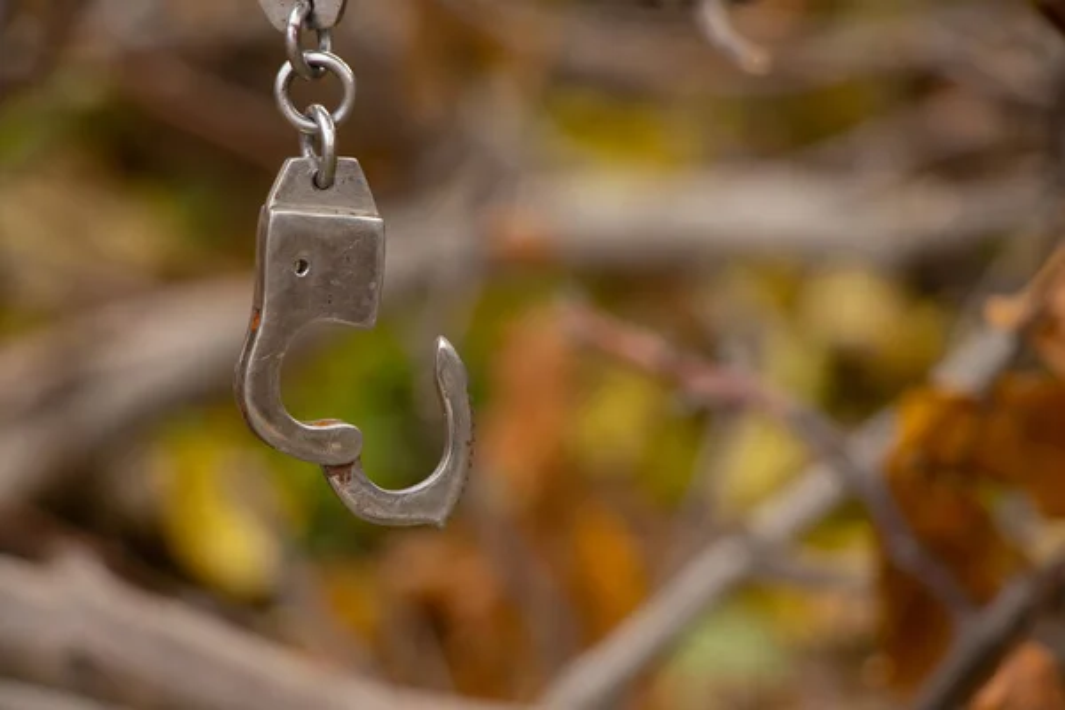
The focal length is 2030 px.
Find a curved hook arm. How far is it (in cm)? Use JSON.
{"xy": [439, 481], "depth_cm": 35.0}
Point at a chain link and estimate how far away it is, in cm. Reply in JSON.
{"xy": [323, 144], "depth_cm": 33.2}
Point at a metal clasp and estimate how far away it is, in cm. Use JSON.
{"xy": [336, 290], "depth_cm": 33.5}
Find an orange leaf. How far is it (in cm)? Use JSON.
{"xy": [939, 528], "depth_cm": 48.4}
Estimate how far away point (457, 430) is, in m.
0.351
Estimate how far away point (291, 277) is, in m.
0.331
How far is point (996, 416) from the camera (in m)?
0.465
